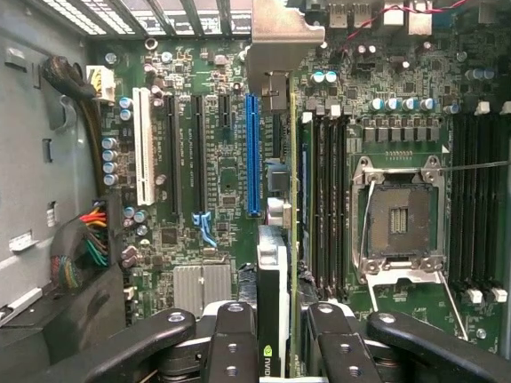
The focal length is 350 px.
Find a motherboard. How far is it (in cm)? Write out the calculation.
Position in the image: (197, 161)
Edge pixels: (109, 187), (503, 183)
Span in pixels = sqrt((503 - 109)^2 + (187 - 183)^2) = 394 px
Real span: about 31.7 cm
Depth = focal length * real span / span in pixels = 350 * 31.7 / 394 = 28.2 cm
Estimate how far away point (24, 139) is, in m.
0.189
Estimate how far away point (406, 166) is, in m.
0.281
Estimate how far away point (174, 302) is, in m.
0.278
